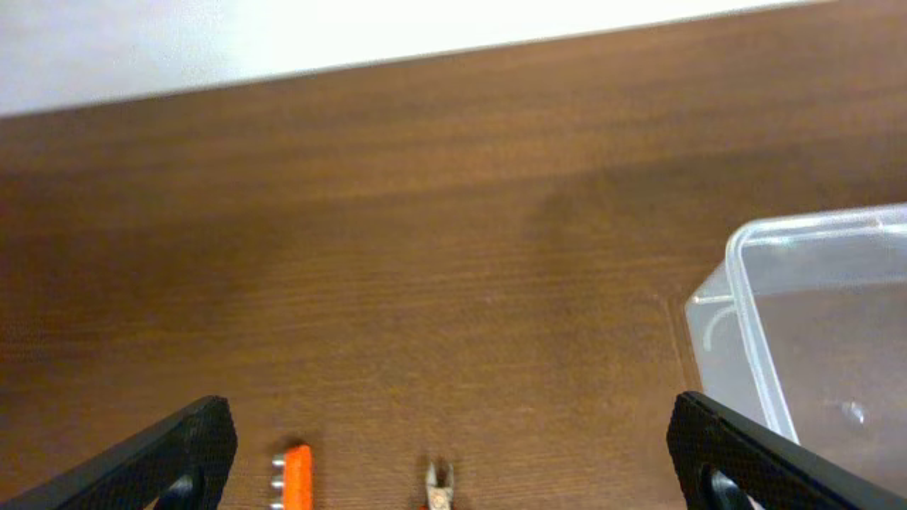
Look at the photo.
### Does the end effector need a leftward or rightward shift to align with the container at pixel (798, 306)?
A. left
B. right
B

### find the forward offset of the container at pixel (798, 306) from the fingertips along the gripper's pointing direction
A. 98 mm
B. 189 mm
B

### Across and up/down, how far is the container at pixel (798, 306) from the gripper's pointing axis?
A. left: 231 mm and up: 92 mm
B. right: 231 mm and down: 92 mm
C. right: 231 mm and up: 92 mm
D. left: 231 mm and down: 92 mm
B

